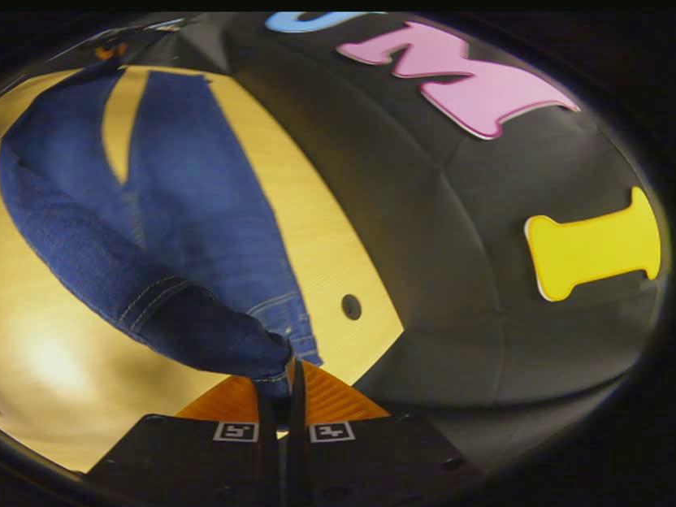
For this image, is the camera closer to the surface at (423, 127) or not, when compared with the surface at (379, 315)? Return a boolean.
true

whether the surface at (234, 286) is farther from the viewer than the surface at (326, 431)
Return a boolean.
true

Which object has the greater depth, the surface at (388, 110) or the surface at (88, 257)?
the surface at (388, 110)

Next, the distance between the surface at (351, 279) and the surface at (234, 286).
0.233 meters

